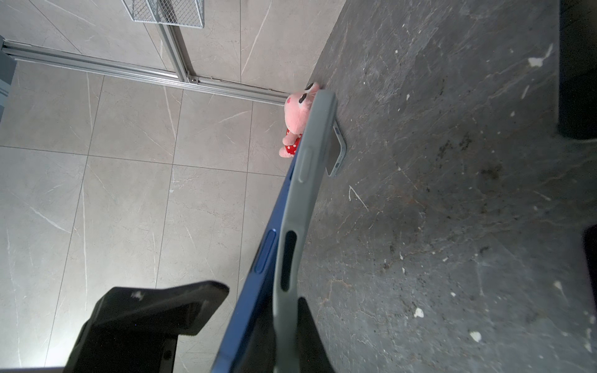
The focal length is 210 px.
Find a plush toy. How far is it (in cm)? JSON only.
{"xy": [299, 101], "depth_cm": 52.0}
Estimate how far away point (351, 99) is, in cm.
37.6
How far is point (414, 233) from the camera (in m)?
0.216
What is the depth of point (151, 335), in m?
0.147
